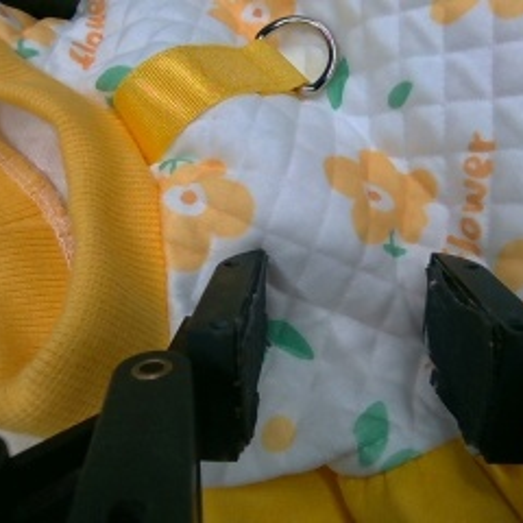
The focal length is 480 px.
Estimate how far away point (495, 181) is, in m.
0.096
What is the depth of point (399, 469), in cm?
8.9
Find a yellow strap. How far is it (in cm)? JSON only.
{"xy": [195, 75], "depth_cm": 9.8}
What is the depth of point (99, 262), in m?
0.086
